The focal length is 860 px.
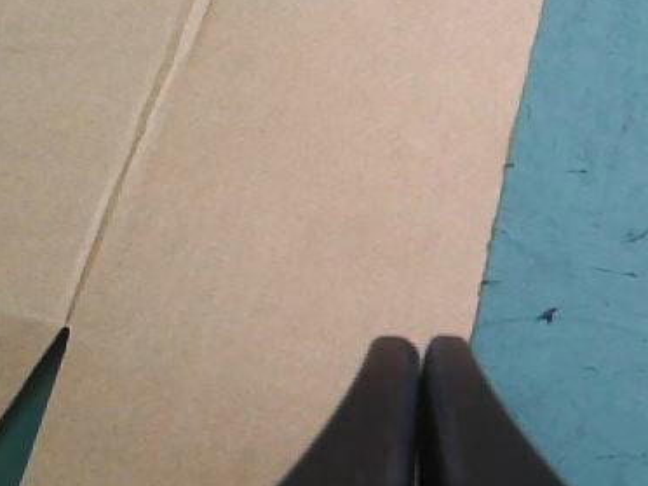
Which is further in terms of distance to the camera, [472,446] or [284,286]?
[284,286]

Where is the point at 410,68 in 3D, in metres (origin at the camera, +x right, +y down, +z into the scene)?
(0.025, -0.050, 0.245)

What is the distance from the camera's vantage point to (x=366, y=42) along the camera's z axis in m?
0.248

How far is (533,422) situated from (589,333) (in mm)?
27

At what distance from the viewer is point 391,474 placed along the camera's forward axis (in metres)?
0.085

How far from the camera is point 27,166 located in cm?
24.9

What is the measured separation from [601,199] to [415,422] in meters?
0.150

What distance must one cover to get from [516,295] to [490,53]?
0.071 m

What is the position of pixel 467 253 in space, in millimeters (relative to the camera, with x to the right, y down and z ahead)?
(39, 3, 231)

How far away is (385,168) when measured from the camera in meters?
0.239

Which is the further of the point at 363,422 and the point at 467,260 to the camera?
the point at 467,260

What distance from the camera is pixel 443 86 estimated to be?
0.796 ft

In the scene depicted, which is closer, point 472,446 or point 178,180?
point 472,446

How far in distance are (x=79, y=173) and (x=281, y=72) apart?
0.063 meters

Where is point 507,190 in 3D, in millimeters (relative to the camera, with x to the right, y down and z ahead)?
(51, -14, 233)

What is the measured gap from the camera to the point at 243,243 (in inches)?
9.35

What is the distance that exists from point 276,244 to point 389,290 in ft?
0.109

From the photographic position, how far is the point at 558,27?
244 mm

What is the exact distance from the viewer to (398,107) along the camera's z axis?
243mm

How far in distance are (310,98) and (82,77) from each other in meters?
0.066

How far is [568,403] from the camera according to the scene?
219mm
